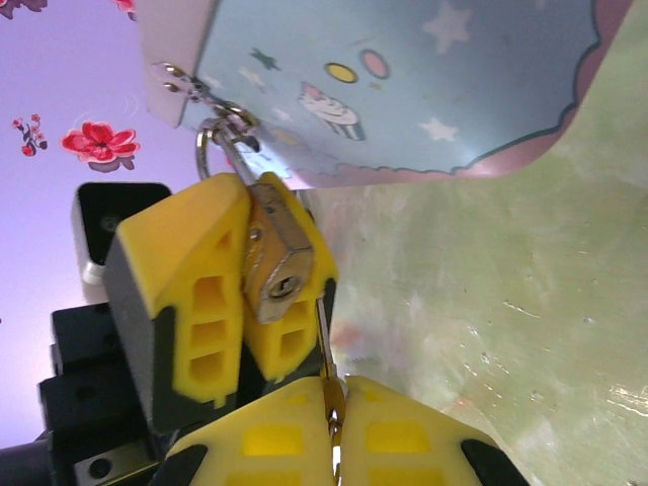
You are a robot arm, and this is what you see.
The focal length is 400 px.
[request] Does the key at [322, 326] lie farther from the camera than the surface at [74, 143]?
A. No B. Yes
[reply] A.
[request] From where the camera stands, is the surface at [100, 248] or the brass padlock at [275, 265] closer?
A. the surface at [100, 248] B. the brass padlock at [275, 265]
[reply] B.
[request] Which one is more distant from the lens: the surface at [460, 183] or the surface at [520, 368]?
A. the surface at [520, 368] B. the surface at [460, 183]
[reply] B.
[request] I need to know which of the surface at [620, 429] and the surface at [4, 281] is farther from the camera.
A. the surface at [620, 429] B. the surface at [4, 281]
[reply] B.
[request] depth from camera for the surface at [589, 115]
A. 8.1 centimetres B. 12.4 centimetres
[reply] B.
